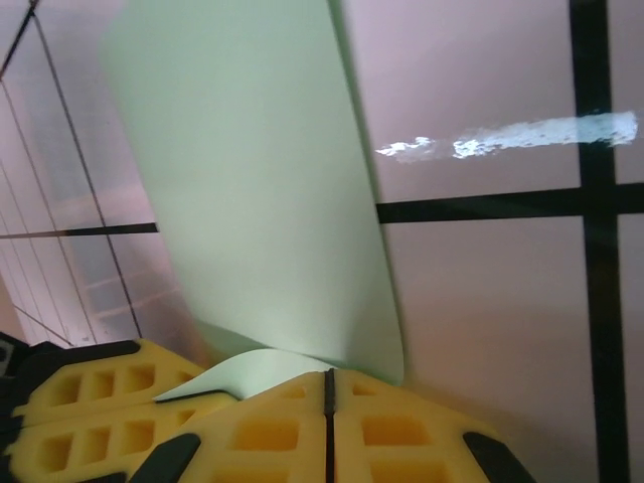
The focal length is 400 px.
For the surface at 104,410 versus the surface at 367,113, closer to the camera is the surface at 367,113.
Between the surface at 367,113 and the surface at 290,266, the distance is four centimetres.
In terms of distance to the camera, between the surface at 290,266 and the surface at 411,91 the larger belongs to the surface at 290,266.
